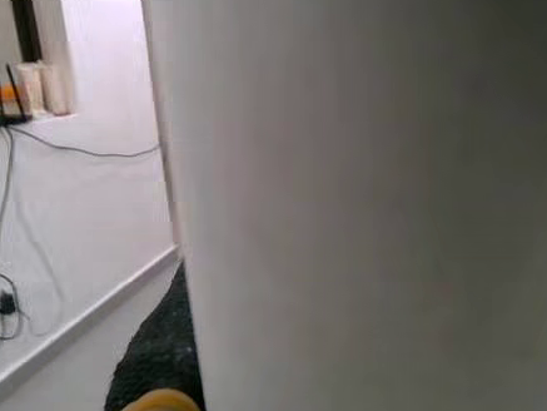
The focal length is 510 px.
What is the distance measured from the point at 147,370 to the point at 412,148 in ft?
0.164

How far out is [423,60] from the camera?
0.135 feet

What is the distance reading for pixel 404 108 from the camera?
1.66 inches

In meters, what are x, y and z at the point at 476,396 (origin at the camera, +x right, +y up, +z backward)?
(0.022, -0.020, -0.055)

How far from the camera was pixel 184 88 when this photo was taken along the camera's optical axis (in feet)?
0.163

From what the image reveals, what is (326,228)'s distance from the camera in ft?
0.159

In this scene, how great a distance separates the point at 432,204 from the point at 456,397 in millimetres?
24

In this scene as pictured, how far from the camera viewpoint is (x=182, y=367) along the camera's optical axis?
0.072 metres

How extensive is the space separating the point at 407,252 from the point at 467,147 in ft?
0.038

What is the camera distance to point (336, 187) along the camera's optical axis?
0.046 meters

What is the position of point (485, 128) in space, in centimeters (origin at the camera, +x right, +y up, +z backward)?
(1.8, 0.7, -4.2)

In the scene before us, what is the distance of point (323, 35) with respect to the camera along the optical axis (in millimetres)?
41

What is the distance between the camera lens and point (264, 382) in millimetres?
57

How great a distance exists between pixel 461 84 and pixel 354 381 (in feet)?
0.108

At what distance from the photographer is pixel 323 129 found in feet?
0.144

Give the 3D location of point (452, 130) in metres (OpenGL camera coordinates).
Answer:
(0.015, 0.006, -0.042)
